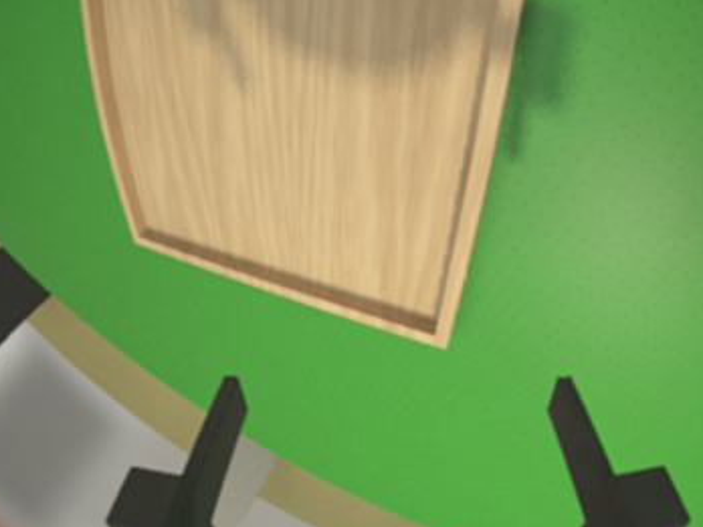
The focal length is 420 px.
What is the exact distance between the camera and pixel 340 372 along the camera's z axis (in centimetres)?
32.6

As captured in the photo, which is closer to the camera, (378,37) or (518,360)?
(378,37)

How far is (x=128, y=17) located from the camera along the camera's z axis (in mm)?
204

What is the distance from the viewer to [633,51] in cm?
12.0

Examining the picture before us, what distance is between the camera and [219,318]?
0.357 m

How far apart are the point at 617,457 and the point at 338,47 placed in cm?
33.8

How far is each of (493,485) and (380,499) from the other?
0.624 ft

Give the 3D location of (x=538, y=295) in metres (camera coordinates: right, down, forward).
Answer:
(0.099, 0.017, 0.206)

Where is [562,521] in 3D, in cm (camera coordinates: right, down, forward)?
(22.3, 28.1, 34.8)

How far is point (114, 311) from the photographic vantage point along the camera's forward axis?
0.474 meters

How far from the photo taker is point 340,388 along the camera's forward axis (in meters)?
0.342

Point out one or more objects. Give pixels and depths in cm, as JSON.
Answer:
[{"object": "tray", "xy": [308, 87], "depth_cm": 19.0}]

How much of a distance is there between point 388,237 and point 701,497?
37.6cm

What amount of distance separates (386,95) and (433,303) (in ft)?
0.395

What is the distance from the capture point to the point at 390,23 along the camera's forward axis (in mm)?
155

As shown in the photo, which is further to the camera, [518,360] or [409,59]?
[518,360]

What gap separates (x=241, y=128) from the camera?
221mm

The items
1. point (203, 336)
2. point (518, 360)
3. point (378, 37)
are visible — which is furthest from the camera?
point (203, 336)
